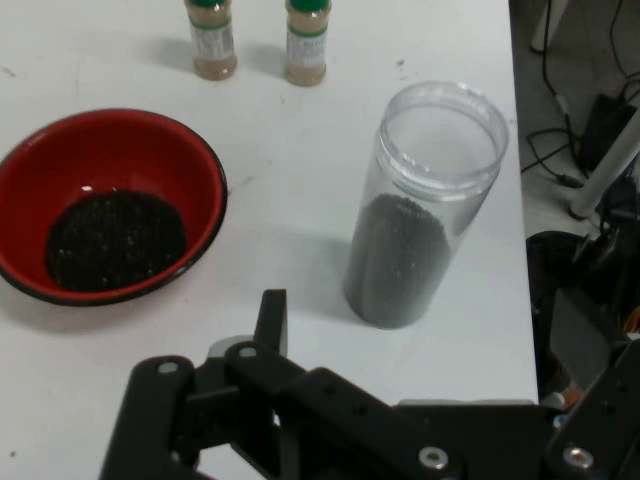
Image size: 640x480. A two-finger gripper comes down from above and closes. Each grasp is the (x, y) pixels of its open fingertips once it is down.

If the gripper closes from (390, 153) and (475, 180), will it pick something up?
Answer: No

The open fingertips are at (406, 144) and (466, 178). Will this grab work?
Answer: No

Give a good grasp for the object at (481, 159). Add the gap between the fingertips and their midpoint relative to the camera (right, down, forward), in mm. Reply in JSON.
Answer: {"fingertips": [[357, 141], [511, 192]], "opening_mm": 83, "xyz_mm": [58, -38, 314]}

